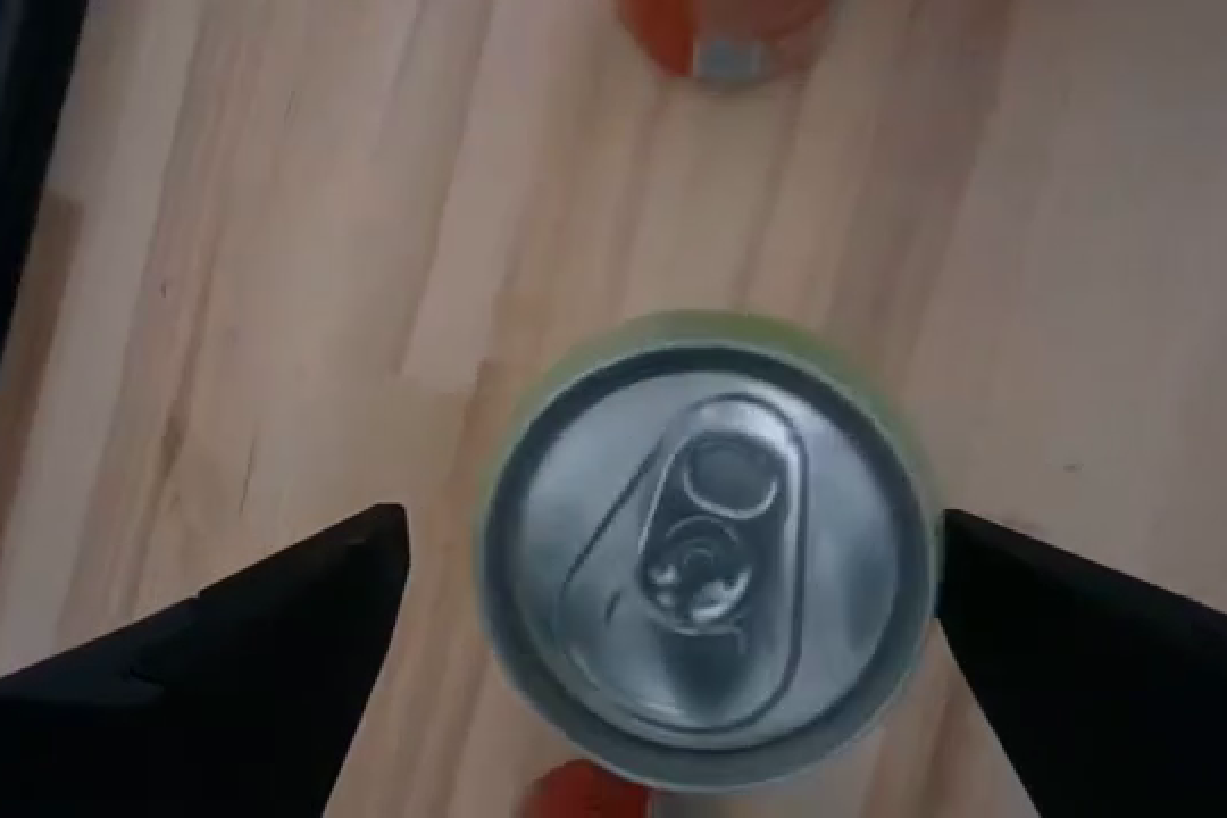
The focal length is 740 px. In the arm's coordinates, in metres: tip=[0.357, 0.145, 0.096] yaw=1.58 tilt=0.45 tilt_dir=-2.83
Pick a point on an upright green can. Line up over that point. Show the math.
Upright green can: at (705, 557)
Going straight down, the gripper lands at: (675, 544)
Gap right in the image ≈ 0.005 m
Gap up in the image ≈ 0.001 m
Image right, in the arm's axes = (cos(yaw), sin(yaw)) = (cos(1.58), sin(1.58)) = (-0.009, 1.000)
Image up, in the arm's axes = (-sin(yaw), cos(yaw)) = (-1.000, -0.009)
Move = gap right × image right + gap up × image up = 0.005 × (-0.009, 1.000) + 0.001 × (-1.000, -0.009) = (-0.001, 0.005) m
Target = tip + move = (0.357, 0.145) + (-0.001, 0.005) = (0.356, 0.150) m
Length of the move = √((-0.001)² + 0.005²) = 0.005 m
Lined up already (within 0.02 m)? 0.005 < 0.02, so yes
